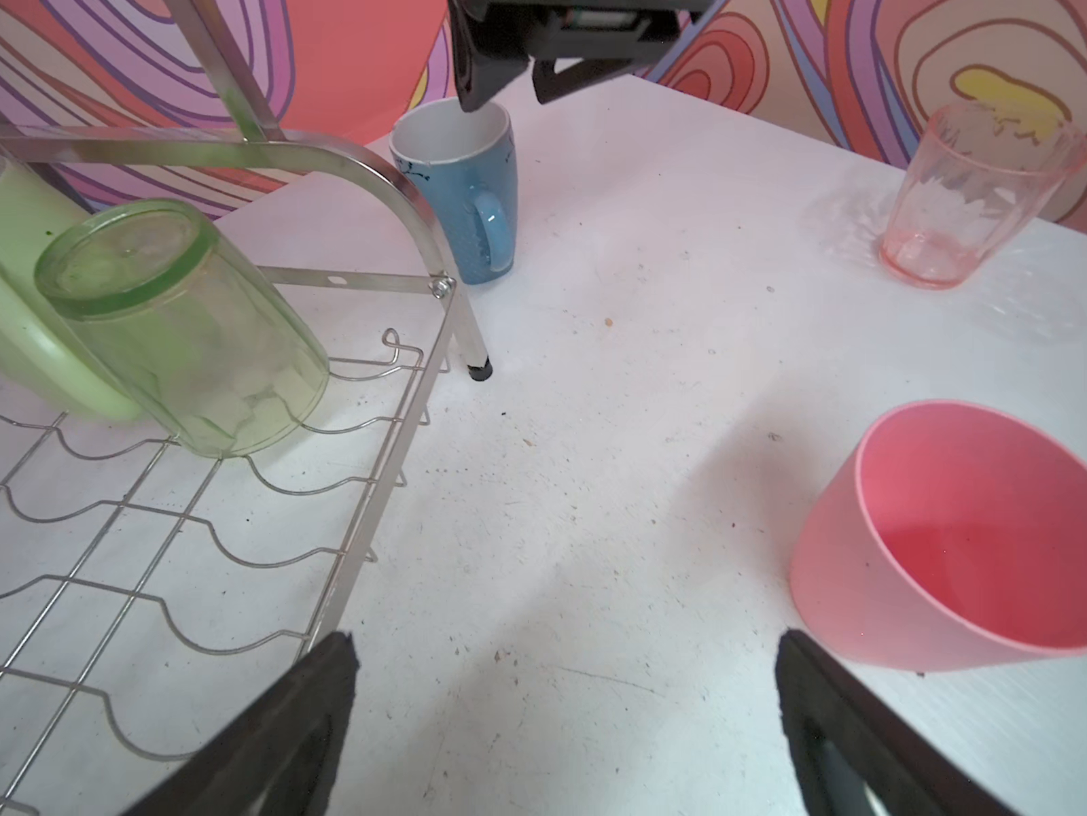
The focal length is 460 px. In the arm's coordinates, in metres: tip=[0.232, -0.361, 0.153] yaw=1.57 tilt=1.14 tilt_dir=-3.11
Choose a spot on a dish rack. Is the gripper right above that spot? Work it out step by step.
Dish rack: at (303, 148)
Going straight down, the gripper lands at: (576, 732)
Offset right in the image ≈ -0.115 m
Offset up in the image ≈ 0.192 m
Image right, in the arm's axes = (cos(yaw), sin(yaw)) = (cos(1.57), sin(1.57)) = (0.001, 1.000)
Image up, in the arm's axes = (-sin(yaw), cos(yaw)) = (-1.000, 0.001)
Move = offset right * image right + offset up * image up = -0.115 * (0.001, 1.000) + 0.192 * (-1.000, 0.001) = (-0.192, -0.115) m
Target = tip + move = (0.232, -0.361) + (-0.192, -0.115) = (0.040, -0.476) m
Distance to move = sqrt((-0.192)^2 + (-0.115)^2) = 0.224 m
Lined up (within 0.02 m)? 0.224 >= 0.02, so no
